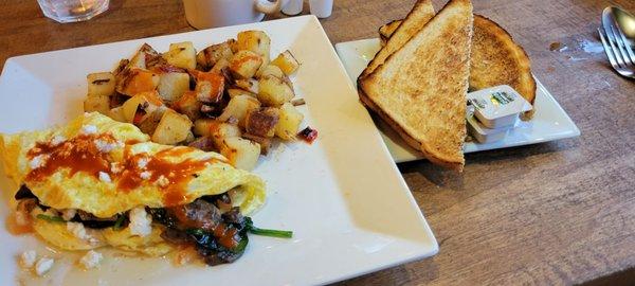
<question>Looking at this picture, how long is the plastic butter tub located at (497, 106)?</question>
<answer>4.3 cm</answer>
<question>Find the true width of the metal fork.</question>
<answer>2.0 cm</answer>
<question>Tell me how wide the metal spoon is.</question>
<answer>3.3 cm</answer>
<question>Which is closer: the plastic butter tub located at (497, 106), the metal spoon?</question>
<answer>The plastic butter tub</answer>
